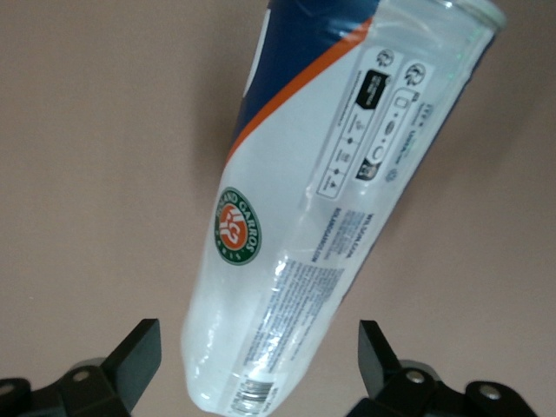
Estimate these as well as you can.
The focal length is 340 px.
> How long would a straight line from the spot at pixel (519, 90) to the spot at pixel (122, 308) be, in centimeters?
About 28.2 cm.
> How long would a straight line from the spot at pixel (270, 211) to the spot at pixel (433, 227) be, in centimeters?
About 11.3 cm.
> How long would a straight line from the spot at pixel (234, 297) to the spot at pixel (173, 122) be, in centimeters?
About 10.4 cm.
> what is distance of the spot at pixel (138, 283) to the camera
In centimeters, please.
About 24.0 cm.
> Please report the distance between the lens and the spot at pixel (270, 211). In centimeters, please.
About 11.6 cm.
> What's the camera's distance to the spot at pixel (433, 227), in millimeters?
About 186 mm.
